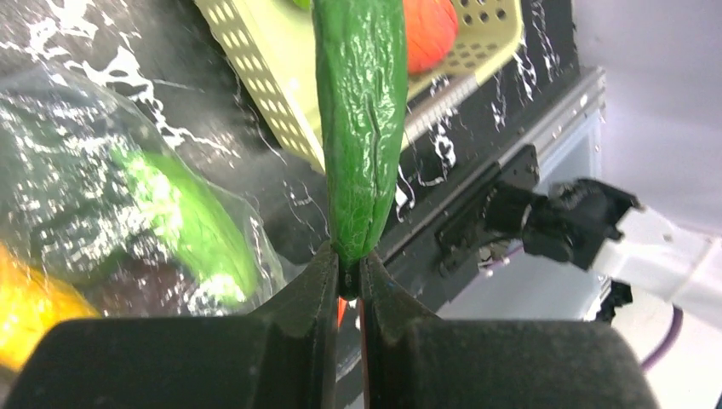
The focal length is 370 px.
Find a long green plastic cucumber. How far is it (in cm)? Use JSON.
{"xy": [362, 80], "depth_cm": 10.2}
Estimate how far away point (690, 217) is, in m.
0.60
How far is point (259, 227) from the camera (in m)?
0.29
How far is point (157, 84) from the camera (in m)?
0.23
